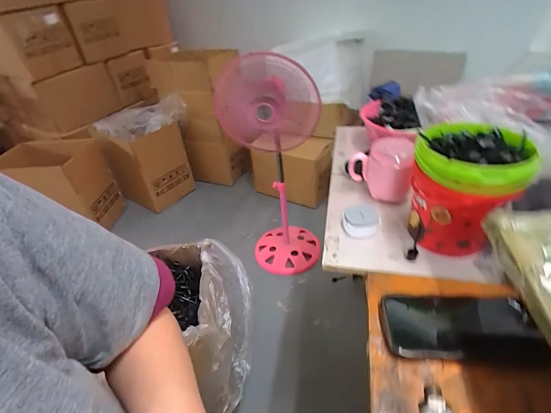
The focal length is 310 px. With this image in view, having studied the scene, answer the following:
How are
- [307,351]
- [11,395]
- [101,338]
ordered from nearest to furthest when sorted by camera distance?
[11,395]
[101,338]
[307,351]

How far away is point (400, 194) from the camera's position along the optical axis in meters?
0.528

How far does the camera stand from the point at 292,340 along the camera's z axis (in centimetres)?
110.3

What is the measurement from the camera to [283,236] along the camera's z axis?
1467 millimetres

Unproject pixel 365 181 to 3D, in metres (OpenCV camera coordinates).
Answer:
(0.166, -0.045, 0.568)

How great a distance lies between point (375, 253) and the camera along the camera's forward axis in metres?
0.466

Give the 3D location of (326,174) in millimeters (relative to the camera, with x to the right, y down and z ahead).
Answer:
(236, -147, 1426)

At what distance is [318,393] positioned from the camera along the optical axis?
0.924 metres

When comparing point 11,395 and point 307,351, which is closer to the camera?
point 11,395

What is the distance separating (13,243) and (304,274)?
3.970 ft

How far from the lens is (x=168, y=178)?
1769mm

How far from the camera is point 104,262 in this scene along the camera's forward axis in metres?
0.228

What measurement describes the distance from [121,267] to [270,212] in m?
1.426

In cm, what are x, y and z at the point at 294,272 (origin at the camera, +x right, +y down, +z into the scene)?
(8.3, 28.8, 134.3)

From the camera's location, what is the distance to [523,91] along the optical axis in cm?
56.6

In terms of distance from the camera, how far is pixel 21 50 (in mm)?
1605

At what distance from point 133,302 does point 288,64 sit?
0.795 meters

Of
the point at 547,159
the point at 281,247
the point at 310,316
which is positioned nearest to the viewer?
the point at 547,159

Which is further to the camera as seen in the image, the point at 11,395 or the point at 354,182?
the point at 354,182

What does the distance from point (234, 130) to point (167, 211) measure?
31.74 inches

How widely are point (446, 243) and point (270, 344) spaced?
83.0 cm

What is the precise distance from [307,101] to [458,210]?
0.825 m

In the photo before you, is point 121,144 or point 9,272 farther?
point 121,144
